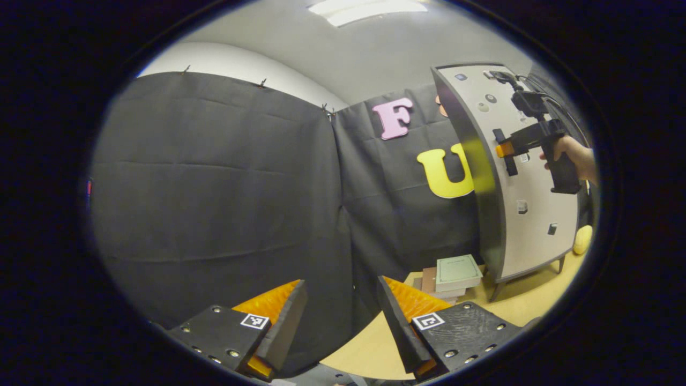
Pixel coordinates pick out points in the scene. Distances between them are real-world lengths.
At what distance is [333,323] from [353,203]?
87.7 cm

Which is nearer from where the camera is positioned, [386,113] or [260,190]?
[260,190]

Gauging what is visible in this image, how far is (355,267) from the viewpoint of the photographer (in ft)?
3.538

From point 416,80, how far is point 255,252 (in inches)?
121.46

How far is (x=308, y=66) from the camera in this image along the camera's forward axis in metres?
1.615

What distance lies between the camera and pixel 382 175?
105.2 cm

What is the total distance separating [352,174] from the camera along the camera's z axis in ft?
3.736

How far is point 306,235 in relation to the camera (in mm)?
812

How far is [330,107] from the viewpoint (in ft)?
4.448

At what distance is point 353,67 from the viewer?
1.739 m

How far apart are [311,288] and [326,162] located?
86.1cm

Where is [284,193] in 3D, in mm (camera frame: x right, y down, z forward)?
(-275, -8, 784)

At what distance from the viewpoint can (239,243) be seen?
0.546 meters

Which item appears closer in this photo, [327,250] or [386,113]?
[327,250]

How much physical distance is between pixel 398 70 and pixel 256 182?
2562 millimetres

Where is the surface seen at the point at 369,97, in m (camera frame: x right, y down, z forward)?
(0.480, -1.924, 2.504)

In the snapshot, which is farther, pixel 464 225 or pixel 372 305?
pixel 372 305
